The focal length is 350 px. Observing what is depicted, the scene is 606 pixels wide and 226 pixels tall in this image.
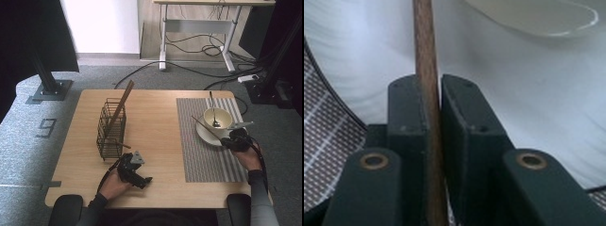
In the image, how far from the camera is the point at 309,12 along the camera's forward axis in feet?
0.42

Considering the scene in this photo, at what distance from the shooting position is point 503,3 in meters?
0.13

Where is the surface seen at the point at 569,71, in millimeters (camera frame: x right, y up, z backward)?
(51, 19, -167)

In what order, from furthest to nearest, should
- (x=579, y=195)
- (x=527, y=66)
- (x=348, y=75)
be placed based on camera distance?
1. (x=527, y=66)
2. (x=348, y=75)
3. (x=579, y=195)

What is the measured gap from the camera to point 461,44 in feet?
0.53

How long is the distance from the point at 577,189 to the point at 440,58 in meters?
0.10

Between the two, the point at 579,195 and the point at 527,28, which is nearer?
the point at 579,195

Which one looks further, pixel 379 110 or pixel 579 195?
pixel 379 110

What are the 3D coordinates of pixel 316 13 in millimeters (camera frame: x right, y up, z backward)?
(-56, 40, -132)

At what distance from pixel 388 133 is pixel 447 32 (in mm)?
96

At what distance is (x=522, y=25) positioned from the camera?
0.449ft

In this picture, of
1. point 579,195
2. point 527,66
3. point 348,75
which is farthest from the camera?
point 527,66

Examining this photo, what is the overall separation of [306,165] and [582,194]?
0.356 feet

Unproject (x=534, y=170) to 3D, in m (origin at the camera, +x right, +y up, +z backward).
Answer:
(0.015, -0.011, -0.072)

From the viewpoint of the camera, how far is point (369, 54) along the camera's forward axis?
14.8 centimetres

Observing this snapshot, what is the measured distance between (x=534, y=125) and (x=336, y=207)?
4.36 inches

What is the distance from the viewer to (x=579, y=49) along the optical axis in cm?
17.2

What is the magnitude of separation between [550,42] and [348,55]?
0.09 meters

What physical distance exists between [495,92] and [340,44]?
0.228ft

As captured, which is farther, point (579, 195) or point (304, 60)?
point (304, 60)

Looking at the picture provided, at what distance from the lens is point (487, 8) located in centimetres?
13.7

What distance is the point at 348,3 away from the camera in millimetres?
151

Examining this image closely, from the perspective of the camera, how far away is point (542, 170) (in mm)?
72
